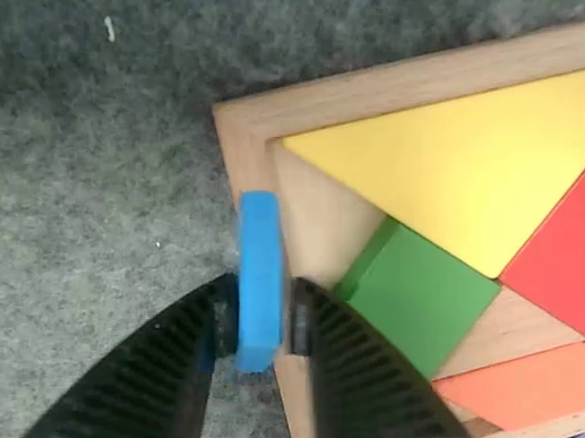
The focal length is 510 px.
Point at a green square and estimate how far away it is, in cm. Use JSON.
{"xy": [416, 295], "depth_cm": 13.3}
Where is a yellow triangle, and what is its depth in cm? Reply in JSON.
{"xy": [473, 160], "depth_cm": 12.5}
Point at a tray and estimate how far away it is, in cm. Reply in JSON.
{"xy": [248, 126], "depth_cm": 11.5}
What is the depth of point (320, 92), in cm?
11.5
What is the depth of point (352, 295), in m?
0.130
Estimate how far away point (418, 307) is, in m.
0.134
